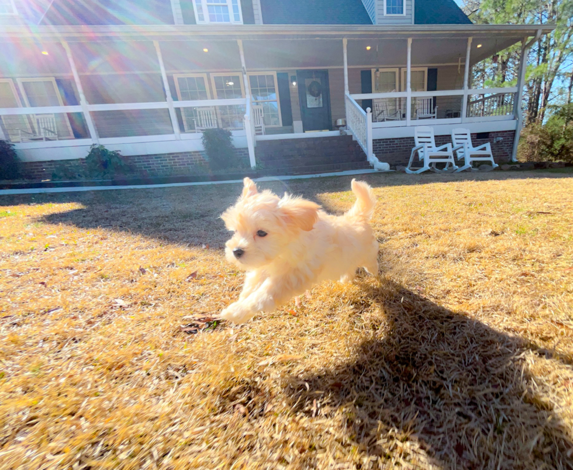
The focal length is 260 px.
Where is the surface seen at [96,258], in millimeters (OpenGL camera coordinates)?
(-2427, -295, -3268)

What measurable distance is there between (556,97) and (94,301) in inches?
1226

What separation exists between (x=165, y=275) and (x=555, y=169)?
1367 cm

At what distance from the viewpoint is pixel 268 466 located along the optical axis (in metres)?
1.00

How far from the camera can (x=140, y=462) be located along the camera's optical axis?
104 centimetres

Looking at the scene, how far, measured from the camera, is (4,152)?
9008mm

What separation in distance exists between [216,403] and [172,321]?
88cm

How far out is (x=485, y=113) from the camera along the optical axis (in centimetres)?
1282

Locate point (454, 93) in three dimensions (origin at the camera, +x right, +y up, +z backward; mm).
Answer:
(7117, 5999, -10852)

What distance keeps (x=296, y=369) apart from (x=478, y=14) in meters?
30.7

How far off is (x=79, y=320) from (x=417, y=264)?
3035 millimetres

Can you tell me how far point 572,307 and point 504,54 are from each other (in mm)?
27392

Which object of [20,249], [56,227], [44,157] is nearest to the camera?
[20,249]

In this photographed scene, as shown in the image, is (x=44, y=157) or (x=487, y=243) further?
(x=44, y=157)

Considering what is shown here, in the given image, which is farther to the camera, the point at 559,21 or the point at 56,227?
the point at 559,21

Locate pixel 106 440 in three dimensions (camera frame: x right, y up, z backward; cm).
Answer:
(-78, -89, -111)

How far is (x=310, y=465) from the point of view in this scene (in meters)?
1.00

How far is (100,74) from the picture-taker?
1191 cm

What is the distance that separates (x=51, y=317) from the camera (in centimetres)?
207

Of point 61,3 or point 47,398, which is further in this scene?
point 61,3

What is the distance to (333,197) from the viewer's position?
19.3ft

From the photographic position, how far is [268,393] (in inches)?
52.9

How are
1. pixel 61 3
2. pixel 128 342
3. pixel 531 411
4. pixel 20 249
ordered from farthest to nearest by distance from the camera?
1. pixel 61 3
2. pixel 20 249
3. pixel 128 342
4. pixel 531 411
